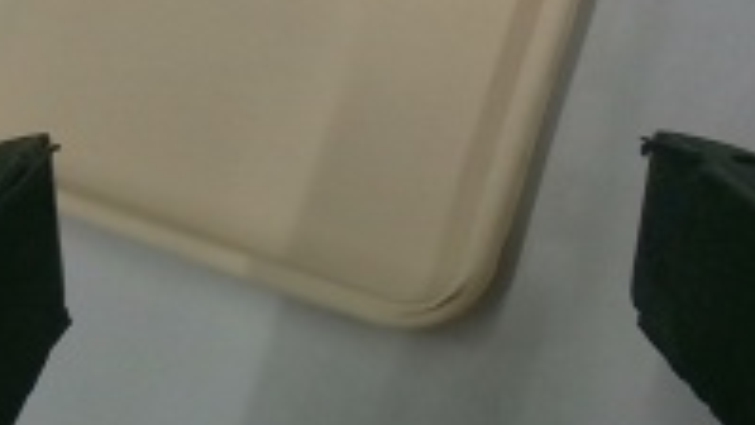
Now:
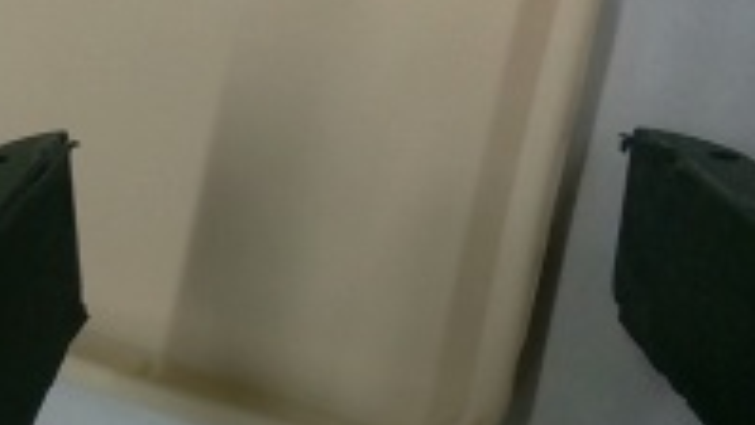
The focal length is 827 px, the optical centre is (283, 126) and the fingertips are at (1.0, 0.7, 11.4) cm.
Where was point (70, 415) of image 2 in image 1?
[131, 280]
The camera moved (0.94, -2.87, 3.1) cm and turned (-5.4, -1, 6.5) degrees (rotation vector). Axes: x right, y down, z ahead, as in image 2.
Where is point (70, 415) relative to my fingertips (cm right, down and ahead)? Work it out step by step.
Same point in image 1: (131, 280)
Lens distortion: small
Without the rotation = (131, 280) rotated by (5.4, 1, -6.5) degrees = (162, 215)
Parallax in y = 215 - 415 = -200 px
Pixels from centre = 215 - 126 = 89 px
Depth = (focal length * move down - pixels from centre * move ahead) / parallax = (827 * (-2.87) - 89 * 3.1) / (-200) = (-2373.49 - 275.9) / (-200) = -2649.39 / (-200) = 13.2 cm
Right of the camera = (x - centre x) * depth / focal length = (70 - 283) * 13.2 / 827 = -3.4 cm
Down from the camera = (y - centre y) * depth / focal length = (415 - 126) * 13.2 / 827 = 4.6 cm
Offset = (right, down, depth) - fingertips = (-3.4, 4.6, 13.2) - (1.0, 0.7, 11.4) = (-4.4, 3.9, 1.8) cm
Between the fingers? no
